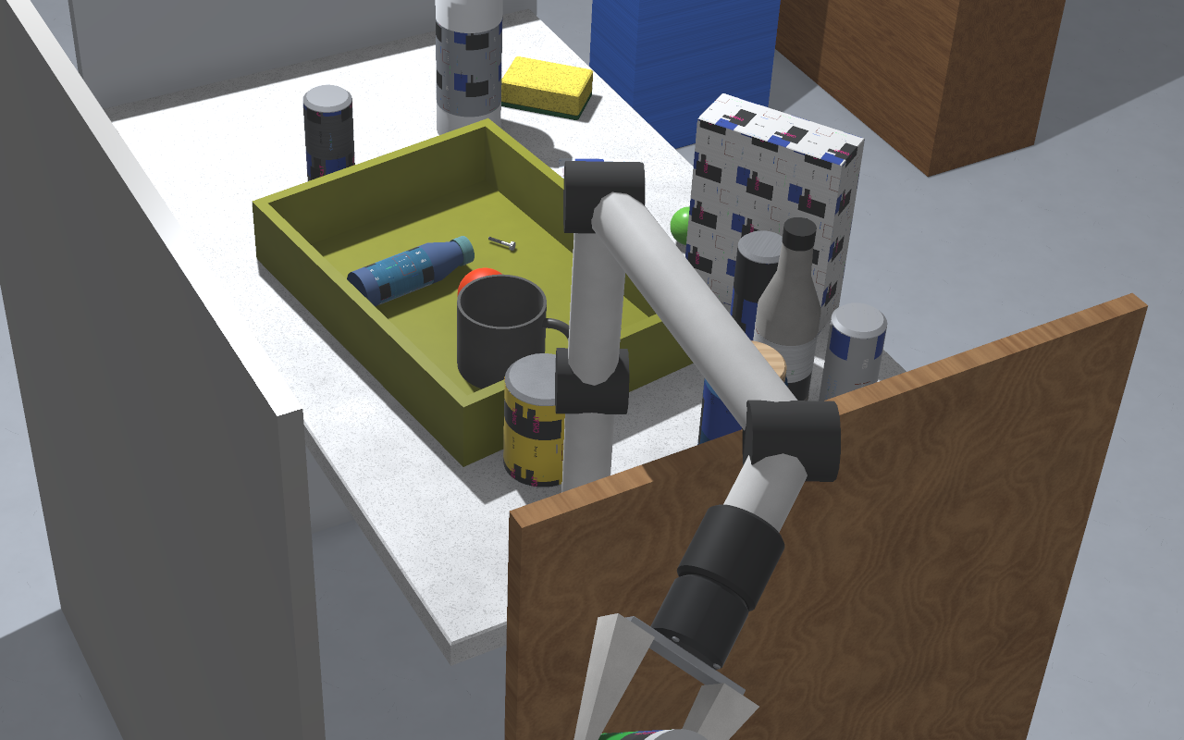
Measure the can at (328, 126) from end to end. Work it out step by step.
Actual size: about 9.5 cm
Edges: (326, 85), (331, 172)
Apparent size = sqrt((331 - 326)^2 + (172 - 85)^2) = 87 px
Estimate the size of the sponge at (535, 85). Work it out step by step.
Actual size: about 10.8 cm
Edges: (501, 79), (590, 96)
Apparent size = sqrt((590 - 501)^2 + (96 - 79)^2) = 91 px
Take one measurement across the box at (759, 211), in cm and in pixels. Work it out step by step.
Actual size: about 16.6 cm
Edges: (690, 201), (850, 226)
Apparent size = sqrt((850 - 690)^2 + (226 - 201)^2) = 162 px
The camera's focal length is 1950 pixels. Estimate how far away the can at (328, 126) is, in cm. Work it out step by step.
Depth = focal length * actual size / apparent size = 1950 * 9.5 / 87 = 212.9 cm
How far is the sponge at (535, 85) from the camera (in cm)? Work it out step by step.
Depth = focal length * actual size / apparent size = 1950 * 10.8 / 91 = 231.4 cm
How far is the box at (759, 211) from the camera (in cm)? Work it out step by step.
Depth = focal length * actual size / apparent size = 1950 * 16.6 / 162 = 199.8 cm
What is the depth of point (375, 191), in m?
2.135
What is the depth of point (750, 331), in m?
1.969
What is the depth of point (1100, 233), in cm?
360.6
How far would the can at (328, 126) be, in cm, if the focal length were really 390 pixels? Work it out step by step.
Depth = focal length * actual size / apparent size = 390 * 9.5 / 87 = 42.6 cm
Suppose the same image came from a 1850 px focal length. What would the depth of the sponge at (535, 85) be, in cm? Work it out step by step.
Depth = focal length * actual size / apparent size = 1850 * 10.8 / 91 = 219.6 cm
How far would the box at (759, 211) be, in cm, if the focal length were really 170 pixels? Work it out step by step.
Depth = focal length * actual size / apparent size = 170 * 16.6 / 162 = 17.4 cm
